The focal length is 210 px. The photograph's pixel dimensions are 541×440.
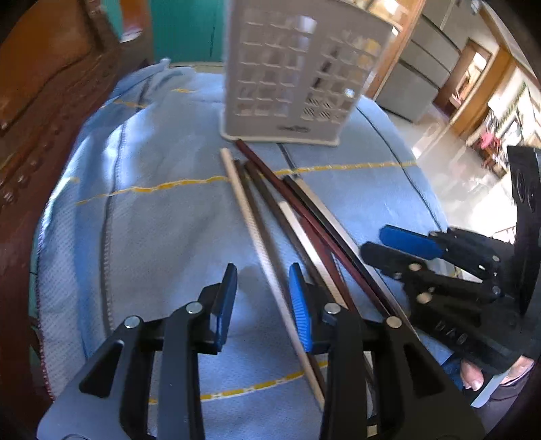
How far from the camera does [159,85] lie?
219 mm

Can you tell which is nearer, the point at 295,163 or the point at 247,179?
the point at 247,179

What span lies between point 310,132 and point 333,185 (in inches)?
2.48

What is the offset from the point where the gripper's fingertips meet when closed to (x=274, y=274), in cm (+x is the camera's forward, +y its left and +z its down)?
(0.7, -0.9, 0.4)

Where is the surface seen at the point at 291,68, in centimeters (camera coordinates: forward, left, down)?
(13.4, -2.4, -12.0)

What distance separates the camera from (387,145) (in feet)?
0.814

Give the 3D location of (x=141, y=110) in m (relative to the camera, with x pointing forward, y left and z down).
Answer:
(0.188, 0.139, -0.124)

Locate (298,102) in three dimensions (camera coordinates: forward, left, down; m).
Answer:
(0.167, -0.033, -0.105)

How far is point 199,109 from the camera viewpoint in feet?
0.683

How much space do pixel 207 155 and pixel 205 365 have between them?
167 millimetres

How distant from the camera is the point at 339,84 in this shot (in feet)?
0.490

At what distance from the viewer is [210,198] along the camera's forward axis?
0.517ft

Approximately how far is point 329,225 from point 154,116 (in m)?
0.212

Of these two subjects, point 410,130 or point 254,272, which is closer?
point 254,272

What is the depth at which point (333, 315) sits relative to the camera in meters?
0.070

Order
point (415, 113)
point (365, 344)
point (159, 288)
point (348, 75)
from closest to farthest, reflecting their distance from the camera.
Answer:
point (365, 344), point (159, 288), point (348, 75), point (415, 113)

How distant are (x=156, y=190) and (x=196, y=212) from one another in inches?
1.58

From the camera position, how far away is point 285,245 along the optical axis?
15.0cm

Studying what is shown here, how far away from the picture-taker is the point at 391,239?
15.1 cm

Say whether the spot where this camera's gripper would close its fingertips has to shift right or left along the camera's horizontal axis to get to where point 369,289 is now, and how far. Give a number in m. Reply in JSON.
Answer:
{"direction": "right", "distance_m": 0.083}

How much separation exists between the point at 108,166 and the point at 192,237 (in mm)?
113

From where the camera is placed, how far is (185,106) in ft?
0.674

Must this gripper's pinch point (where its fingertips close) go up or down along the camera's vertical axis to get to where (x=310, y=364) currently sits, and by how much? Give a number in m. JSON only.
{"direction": "down", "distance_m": 0.061}

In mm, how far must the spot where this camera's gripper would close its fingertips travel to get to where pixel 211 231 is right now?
46

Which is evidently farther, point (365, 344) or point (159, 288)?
point (159, 288)

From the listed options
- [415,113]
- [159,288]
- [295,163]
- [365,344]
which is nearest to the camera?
[365,344]

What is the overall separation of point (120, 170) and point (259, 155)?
0.431 feet
